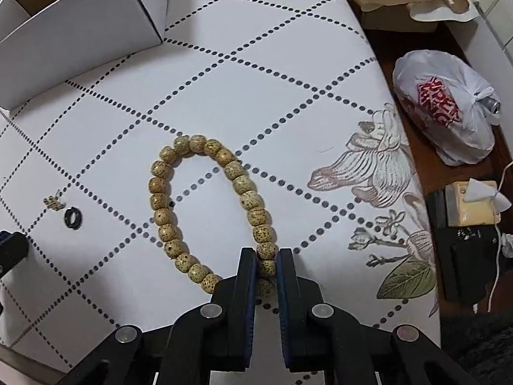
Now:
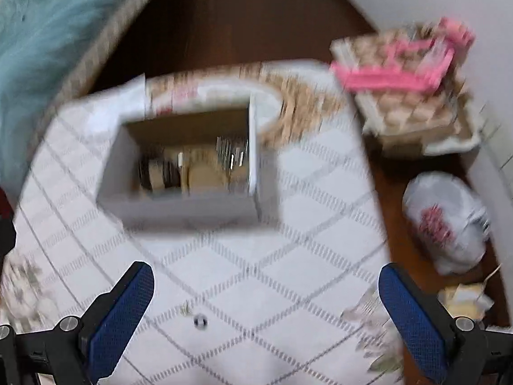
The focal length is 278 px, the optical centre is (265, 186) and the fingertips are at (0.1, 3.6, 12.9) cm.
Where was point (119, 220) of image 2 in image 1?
[6, 110]
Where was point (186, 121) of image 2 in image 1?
out of view
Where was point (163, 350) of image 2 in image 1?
[37, 272]
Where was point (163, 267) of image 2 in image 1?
[38, 147]
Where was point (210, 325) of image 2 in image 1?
[87, 221]
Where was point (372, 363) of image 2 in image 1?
[386, 279]
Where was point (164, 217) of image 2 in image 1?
[46, 80]
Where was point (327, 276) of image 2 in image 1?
[274, 111]
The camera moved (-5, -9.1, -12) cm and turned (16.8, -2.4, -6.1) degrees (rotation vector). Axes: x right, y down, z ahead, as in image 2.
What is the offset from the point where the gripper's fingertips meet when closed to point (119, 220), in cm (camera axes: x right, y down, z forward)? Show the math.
In image 1: (6, 110)
Lens distortion: too large to triangulate
Estimated depth ≈ 31.2 cm
Right of the camera ≈ -18.3 cm
Down from the camera ≈ 4.3 cm
Offset = (right, down, depth) - fingertips = (-18.3, 4.3, 31.2) - (0.1, 3.6, 12.9) = (-18.4, 0.7, 18.3) cm
Would closing now pinch that exact spot? no
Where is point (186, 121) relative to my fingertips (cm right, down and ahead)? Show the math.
In image 1: out of view, so can't triangulate
Estimated depth ≈ 33.4 cm
Right of the camera ≈ -10.0 cm
Down from the camera ≈ -8.2 cm
Offset = (right, down, depth) - fingertips = (-10.0, -8.2, 33.4) - (0.1, 3.6, 12.9) = (-10.1, -11.8, 20.5) cm
Would closing now pinch that exact spot? no
